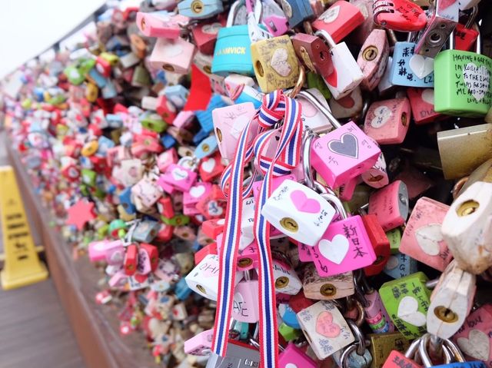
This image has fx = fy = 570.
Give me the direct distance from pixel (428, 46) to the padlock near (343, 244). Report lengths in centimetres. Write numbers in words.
Sixteen centimetres
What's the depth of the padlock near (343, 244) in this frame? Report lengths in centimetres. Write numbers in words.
Thirty-nine centimetres
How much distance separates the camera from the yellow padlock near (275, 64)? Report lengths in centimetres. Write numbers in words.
Forty-six centimetres
